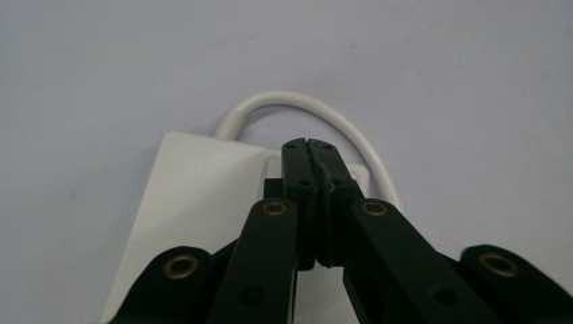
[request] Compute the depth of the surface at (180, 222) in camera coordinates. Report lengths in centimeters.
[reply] 11 centimeters
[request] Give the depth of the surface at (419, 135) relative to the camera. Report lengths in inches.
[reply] 6 inches
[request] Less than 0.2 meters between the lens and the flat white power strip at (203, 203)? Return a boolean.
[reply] True
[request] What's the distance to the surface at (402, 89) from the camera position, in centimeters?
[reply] 16 centimeters
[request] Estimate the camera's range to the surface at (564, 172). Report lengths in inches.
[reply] 6 inches
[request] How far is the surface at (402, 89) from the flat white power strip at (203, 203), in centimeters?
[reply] 12 centimeters
